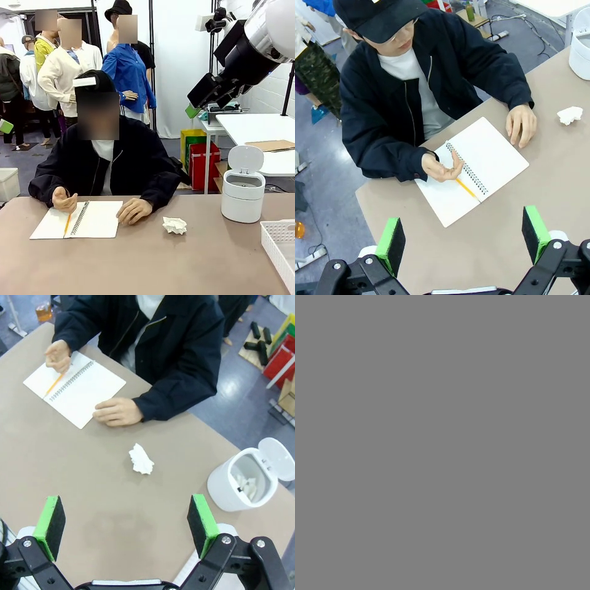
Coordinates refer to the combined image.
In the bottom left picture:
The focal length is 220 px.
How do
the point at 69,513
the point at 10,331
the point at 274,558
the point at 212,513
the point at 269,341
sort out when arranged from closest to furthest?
1. the point at 274,558
2. the point at 69,513
3. the point at 212,513
4. the point at 10,331
5. the point at 269,341

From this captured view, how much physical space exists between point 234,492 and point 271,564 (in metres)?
0.42

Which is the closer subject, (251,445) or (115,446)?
(115,446)

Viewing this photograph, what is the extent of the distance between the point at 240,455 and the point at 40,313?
2286 millimetres

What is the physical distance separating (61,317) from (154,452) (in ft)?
1.83

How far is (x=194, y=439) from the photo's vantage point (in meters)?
0.64

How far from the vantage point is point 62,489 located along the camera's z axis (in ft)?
1.80

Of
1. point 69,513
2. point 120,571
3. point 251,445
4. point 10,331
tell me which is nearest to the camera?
point 120,571

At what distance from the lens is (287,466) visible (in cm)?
41.1

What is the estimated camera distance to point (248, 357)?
6.646 ft

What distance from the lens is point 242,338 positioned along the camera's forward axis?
84.50 inches

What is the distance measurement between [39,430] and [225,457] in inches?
21.75

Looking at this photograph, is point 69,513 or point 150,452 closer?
point 69,513

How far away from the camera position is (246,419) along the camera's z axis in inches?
69.37

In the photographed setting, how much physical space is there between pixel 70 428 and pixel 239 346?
213.3 centimetres

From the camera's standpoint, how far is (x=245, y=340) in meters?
2.14

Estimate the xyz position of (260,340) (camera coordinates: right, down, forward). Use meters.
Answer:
(1.218, -1.100, 2.022)

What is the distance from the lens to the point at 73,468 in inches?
22.52

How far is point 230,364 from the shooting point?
6.442 feet

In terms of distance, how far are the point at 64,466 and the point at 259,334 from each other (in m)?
2.52

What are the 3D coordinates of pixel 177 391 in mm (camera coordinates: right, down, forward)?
(85, -143, 610)

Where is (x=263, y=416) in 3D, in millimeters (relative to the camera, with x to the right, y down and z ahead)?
(1035, -237, 1800)

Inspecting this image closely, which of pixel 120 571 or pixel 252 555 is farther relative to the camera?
pixel 120 571
